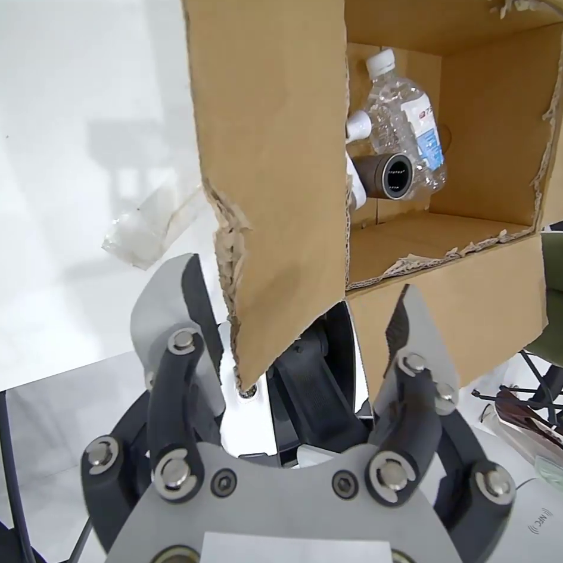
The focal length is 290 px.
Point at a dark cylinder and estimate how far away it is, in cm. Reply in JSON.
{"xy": [384, 174], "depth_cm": 29.8}
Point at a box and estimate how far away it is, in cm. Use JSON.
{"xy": [514, 75], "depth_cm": 30.1}
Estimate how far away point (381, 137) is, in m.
0.339
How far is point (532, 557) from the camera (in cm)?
28.8
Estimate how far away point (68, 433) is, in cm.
93.9
